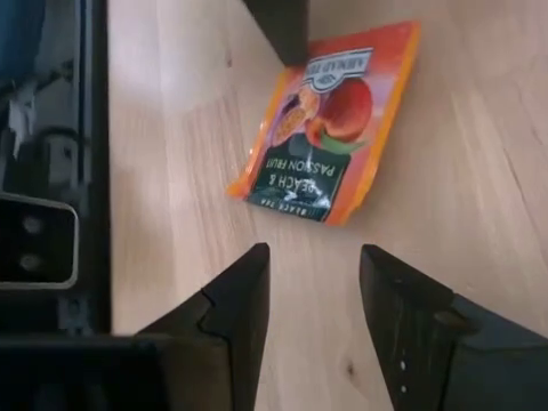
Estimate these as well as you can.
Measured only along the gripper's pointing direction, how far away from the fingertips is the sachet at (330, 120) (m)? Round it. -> 0.05 metres or so.
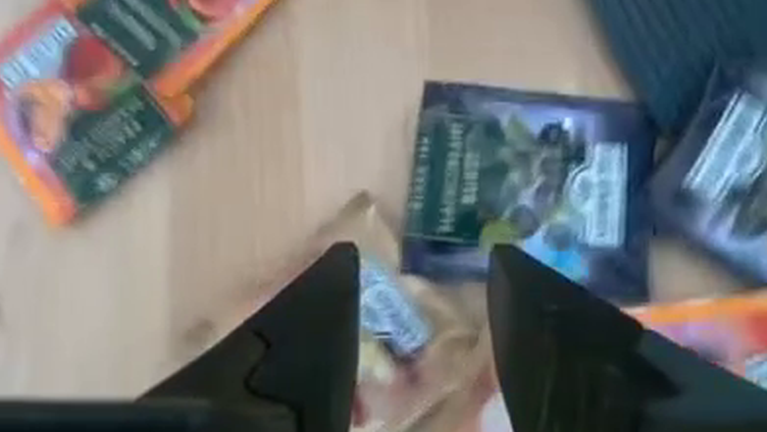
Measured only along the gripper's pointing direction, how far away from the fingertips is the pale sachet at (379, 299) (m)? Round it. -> 0.08 metres or so.
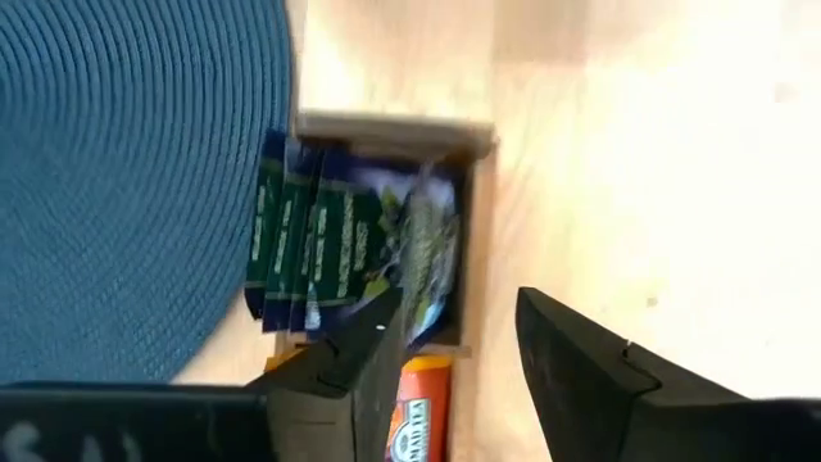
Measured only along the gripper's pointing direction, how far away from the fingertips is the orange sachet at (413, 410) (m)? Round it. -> 0.03 metres or so.
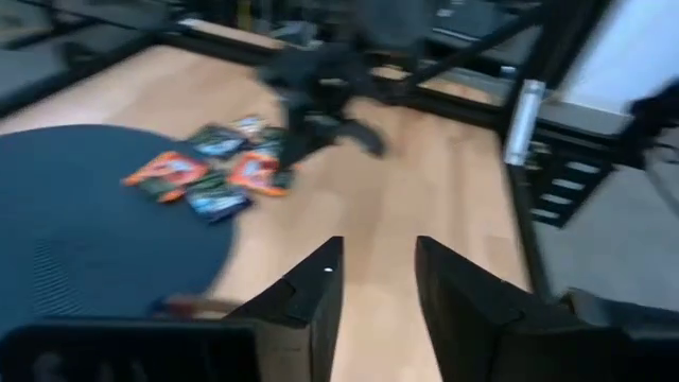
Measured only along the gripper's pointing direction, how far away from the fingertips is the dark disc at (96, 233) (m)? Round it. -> 0.22 metres or so.
